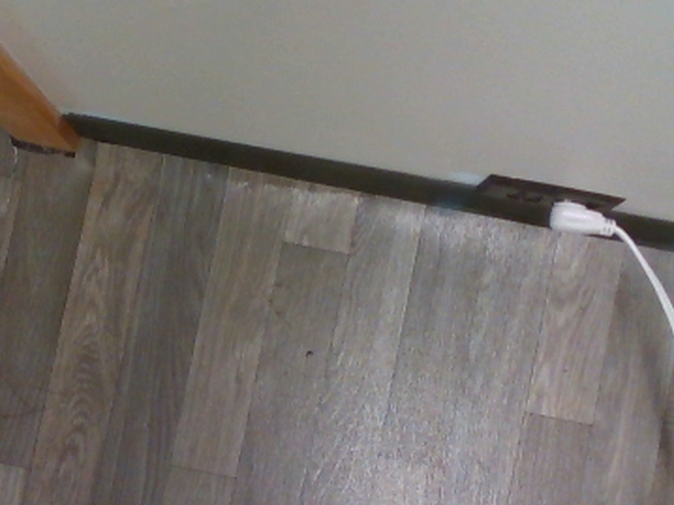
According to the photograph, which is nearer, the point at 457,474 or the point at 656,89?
the point at 656,89

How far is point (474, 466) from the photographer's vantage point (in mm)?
1303

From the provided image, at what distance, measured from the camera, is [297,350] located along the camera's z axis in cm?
130.0

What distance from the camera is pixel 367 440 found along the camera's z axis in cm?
129.8

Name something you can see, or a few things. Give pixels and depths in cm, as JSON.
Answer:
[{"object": "white plug", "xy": [573, 216], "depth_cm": 124.2}, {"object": "wood-plank floor", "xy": [220, 451], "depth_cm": 128.8}]

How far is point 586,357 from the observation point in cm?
131.9

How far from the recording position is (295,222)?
51.53 inches

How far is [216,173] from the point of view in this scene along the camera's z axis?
1306 millimetres

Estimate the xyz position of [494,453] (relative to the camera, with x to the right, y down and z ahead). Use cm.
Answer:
(17.8, 22.8, 130.6)

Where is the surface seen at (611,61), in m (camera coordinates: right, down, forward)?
(0.170, -0.119, 0.728)

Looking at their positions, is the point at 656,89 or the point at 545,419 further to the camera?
the point at 545,419

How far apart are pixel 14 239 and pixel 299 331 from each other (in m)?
0.34

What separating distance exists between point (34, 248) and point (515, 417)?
0.58m

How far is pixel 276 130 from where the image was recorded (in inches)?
43.94

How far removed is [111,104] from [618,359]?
638mm

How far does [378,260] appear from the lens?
1.31m

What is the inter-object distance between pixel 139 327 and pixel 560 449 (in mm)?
497
